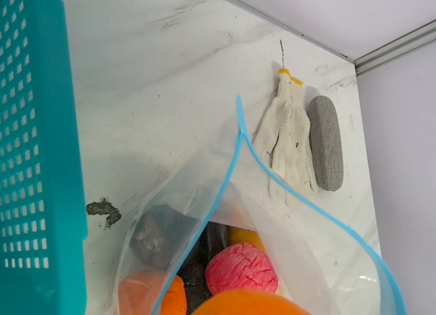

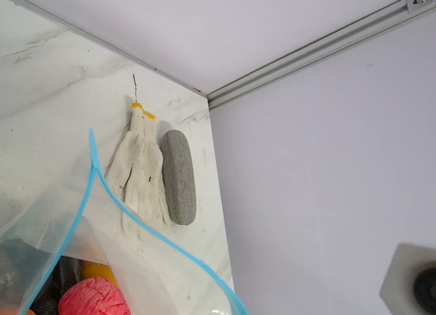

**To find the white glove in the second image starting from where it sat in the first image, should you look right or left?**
left

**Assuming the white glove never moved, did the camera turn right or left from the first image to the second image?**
right

